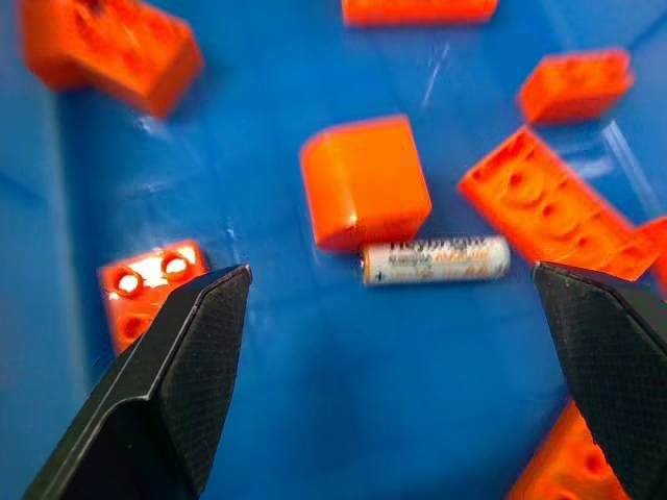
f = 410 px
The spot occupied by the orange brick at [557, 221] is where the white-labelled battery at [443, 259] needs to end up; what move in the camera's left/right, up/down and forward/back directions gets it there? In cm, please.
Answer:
right 4.0 cm, up 1.3 cm, forward 0.6 cm
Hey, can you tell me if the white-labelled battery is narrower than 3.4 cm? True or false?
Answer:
true
